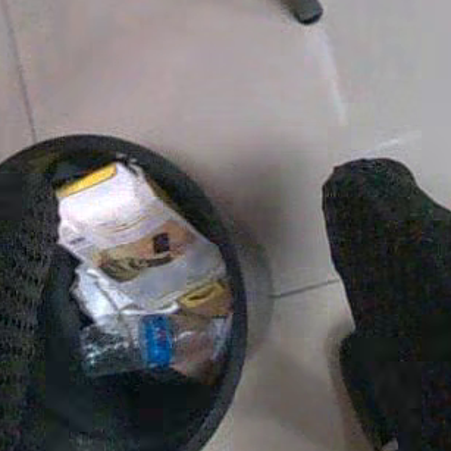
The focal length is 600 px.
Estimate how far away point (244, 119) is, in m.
0.62
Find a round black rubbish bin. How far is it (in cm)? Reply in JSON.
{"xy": [102, 437], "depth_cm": 46.8}
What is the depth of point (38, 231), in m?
0.09
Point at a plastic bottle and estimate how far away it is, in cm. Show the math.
Location: (125, 341)
Opposite edges: (153, 368), (154, 315)
Size in pixels = sqrt((154 - 153)^2 + (368 - 315)^2) = 53 px
Actual size ≈ 4.6 cm
Depth = focal length * actual size / size in pixels = 600 * 4.6 / 53 = 52.1 cm
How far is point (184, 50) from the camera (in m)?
0.66
